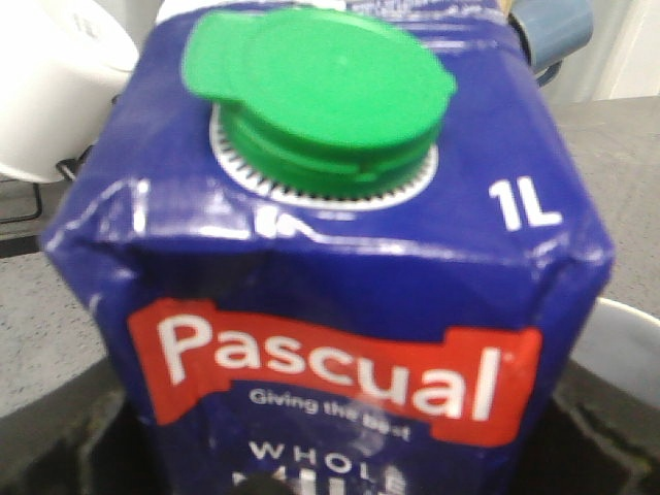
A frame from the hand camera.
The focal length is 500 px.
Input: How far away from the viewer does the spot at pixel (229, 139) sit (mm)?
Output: 61 mm.
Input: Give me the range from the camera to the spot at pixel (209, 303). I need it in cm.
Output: 6 cm.
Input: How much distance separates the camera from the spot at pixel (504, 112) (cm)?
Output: 7 cm.
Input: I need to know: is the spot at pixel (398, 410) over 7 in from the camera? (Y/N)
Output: N.
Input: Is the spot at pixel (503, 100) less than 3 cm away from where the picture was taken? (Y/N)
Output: N.
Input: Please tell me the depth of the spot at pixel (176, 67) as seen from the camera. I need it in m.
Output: 0.08 m.
